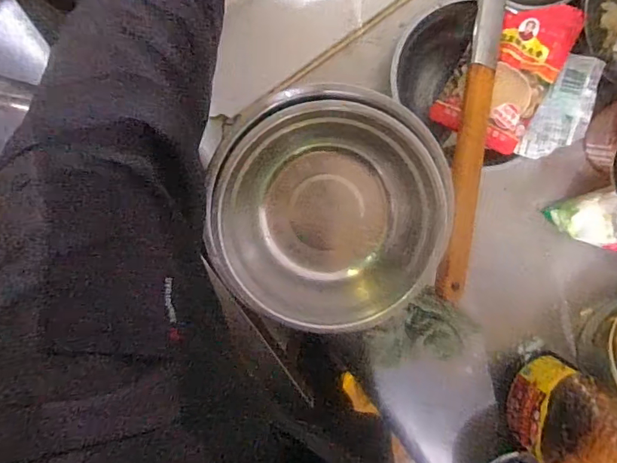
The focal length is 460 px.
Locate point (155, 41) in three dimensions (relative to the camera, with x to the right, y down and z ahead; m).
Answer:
(-0.112, -0.138, 0.339)

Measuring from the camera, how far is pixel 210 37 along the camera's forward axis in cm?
42.1

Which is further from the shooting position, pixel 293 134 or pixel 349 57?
pixel 349 57

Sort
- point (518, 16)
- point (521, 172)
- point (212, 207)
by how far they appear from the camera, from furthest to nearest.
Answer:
1. point (521, 172)
2. point (518, 16)
3. point (212, 207)

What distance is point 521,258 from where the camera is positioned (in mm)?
685

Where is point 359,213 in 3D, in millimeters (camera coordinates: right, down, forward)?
(58, -21, 530)

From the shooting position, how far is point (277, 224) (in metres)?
0.53

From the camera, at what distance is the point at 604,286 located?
0.68 meters

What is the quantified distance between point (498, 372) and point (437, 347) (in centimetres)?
11.6

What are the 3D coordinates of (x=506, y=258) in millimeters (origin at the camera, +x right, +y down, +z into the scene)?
(295, 39, 685)

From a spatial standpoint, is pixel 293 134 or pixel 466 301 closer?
pixel 293 134

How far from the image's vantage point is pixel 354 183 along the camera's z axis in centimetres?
52.3

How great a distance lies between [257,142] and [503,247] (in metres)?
0.42

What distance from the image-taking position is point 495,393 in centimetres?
70.0

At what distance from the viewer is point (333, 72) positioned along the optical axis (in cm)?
63.7

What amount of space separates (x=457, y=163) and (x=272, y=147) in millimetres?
223

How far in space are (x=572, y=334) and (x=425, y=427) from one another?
26.2cm

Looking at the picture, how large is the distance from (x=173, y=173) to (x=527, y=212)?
1.742ft

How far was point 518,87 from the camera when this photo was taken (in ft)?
1.89

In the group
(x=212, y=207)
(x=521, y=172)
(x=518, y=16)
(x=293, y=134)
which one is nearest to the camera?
(x=212, y=207)

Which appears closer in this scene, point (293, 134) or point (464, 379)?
point (293, 134)

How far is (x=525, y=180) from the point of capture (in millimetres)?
662

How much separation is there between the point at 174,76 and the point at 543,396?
58.1 centimetres
